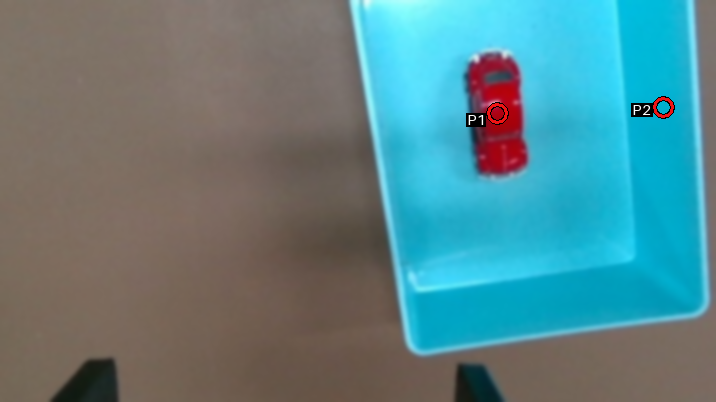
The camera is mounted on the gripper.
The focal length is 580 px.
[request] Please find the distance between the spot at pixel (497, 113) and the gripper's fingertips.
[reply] 0.377 m
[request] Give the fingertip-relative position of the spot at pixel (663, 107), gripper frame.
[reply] right: 0.283 m / up: 0.074 m / forward: 0.306 m
